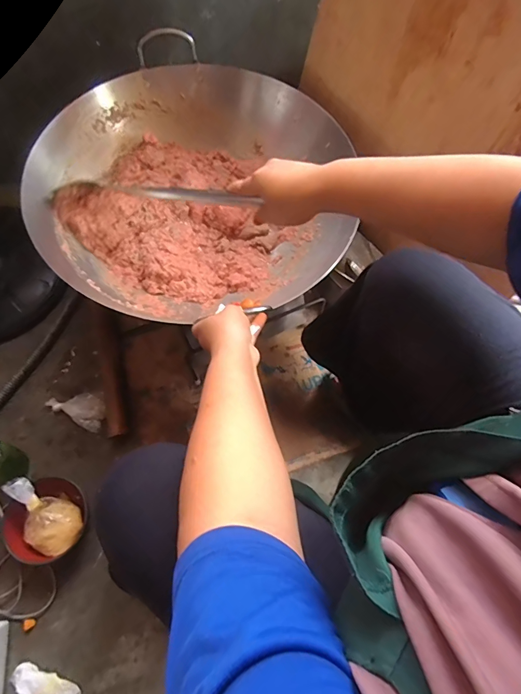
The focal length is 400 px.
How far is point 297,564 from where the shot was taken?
0.867ft

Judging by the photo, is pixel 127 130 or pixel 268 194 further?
pixel 127 130

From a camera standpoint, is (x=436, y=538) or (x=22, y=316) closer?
(x=436, y=538)

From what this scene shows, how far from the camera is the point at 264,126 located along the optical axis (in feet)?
2.657

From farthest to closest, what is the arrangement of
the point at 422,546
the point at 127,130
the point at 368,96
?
1. the point at 127,130
2. the point at 368,96
3. the point at 422,546

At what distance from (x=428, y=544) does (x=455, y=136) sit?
669 millimetres

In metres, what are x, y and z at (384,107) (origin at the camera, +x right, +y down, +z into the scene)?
(0.227, -0.440, 0.726)

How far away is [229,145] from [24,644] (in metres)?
1.070

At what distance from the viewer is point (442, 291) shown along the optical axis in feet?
1.479

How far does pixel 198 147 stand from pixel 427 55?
49.5cm

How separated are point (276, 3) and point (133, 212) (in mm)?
652

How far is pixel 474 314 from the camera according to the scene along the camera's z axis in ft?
1.440

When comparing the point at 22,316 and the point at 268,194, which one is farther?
the point at 22,316

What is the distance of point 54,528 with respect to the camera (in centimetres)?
70.3

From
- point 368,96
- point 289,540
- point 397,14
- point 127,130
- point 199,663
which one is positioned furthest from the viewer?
point 127,130

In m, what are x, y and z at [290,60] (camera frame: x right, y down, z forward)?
(0.081, -0.778, 1.075)

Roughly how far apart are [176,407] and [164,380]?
0.224 ft

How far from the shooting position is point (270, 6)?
36.99 inches

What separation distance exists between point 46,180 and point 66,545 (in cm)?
66.0

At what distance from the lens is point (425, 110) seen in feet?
2.207

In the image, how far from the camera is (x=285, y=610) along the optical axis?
21.1 cm

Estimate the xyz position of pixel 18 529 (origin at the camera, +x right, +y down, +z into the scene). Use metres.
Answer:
(-0.435, 0.329, 0.712)

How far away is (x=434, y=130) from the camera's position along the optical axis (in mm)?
673
